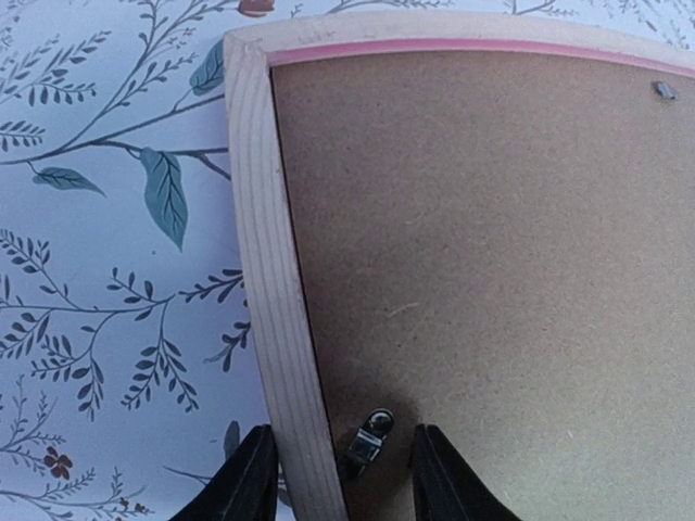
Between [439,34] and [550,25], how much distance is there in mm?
58

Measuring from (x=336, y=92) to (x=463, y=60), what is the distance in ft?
0.17

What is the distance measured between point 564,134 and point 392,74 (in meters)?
0.07

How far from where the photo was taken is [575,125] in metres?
0.12

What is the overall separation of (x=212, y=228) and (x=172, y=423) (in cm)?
6.6

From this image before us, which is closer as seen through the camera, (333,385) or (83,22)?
(333,385)

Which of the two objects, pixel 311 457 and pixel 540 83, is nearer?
pixel 311 457

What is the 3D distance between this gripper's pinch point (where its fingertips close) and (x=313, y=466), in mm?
12

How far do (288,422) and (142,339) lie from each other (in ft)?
0.18

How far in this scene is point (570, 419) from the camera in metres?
0.10

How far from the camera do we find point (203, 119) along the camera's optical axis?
11.9 centimetres

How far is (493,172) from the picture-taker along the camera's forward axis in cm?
11.6

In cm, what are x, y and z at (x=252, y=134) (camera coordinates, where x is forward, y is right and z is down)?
(10.8, -2.8, -3.8)

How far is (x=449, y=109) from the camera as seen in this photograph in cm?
11.9

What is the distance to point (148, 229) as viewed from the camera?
4.44 inches

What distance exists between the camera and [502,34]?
12.1 cm

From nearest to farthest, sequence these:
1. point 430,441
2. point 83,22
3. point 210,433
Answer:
point 430,441, point 210,433, point 83,22

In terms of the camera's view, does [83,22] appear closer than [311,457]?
No

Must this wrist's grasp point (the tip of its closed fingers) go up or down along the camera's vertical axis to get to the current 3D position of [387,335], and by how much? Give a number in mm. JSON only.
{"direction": "up", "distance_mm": 28}

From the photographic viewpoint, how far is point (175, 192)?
115 millimetres

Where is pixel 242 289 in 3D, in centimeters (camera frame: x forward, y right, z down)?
(11.2, -3.1, 1.0)

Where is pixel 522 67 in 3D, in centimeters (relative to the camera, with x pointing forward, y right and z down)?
(12.4, 7.2, -7.5)

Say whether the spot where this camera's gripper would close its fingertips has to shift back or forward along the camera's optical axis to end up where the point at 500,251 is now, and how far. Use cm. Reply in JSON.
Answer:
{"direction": "forward", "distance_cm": 1.9}

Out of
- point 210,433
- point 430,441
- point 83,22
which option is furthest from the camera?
point 83,22

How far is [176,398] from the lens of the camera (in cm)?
10.5

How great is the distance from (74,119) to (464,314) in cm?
16.6

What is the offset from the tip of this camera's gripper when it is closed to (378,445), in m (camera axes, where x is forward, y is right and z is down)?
(0.008, 0.010, 0.005)
